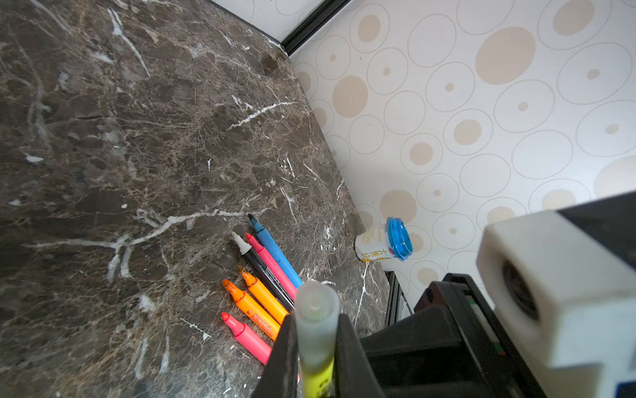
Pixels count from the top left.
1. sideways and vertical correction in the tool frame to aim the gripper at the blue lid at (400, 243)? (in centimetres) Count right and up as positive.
(18.5, -20.9)
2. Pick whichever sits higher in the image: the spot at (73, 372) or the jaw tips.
the jaw tips
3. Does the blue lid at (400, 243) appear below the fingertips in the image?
no
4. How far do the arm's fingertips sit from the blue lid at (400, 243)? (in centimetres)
42.7
